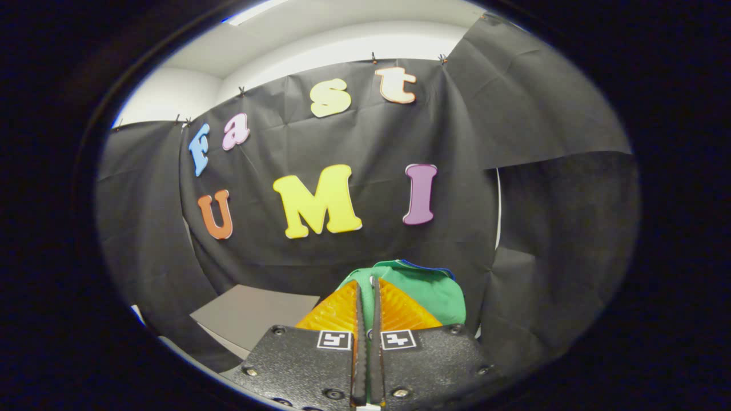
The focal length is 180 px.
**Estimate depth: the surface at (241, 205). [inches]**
Approx. 29.6 inches

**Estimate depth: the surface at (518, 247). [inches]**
Approx. 22.1 inches

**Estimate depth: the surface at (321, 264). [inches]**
Approx. 29.5 inches

